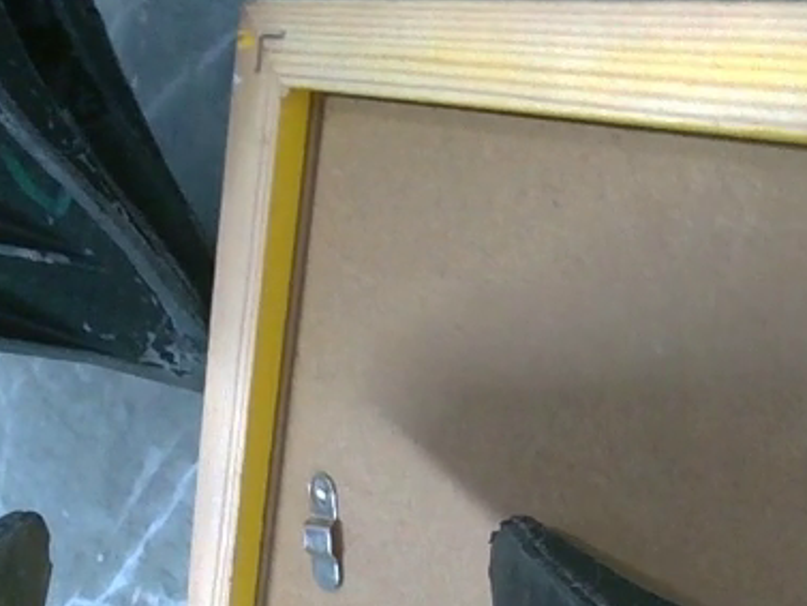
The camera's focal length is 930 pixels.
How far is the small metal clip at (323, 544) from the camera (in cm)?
18.9
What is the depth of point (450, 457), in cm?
16.2
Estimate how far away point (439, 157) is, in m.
0.15
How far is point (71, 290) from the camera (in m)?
0.20
